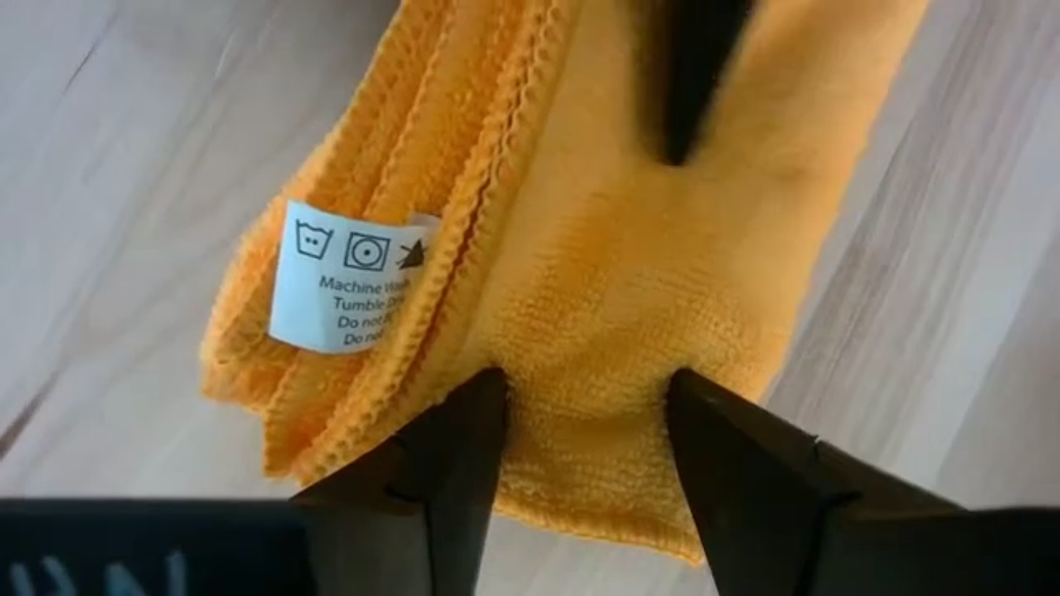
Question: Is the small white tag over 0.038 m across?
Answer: No

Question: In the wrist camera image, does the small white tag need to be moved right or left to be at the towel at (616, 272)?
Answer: Right

